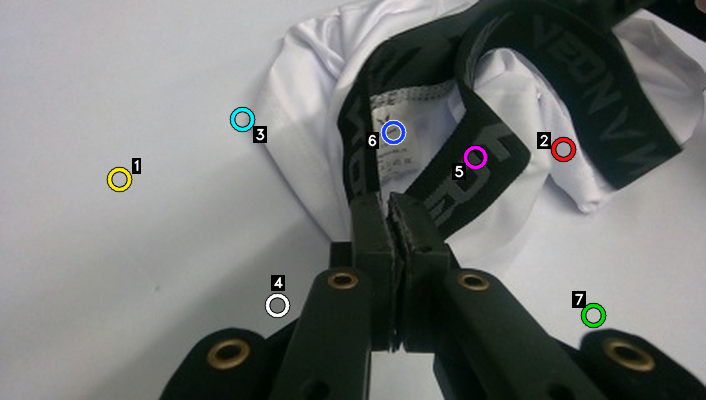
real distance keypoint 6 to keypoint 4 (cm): 9.1
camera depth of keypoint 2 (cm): 19.6
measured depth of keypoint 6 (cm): 16.8
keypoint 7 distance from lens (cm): 16.9
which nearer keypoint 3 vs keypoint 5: keypoint 5
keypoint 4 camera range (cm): 13.4
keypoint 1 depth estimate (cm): 14.6
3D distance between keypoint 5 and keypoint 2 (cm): 12.2
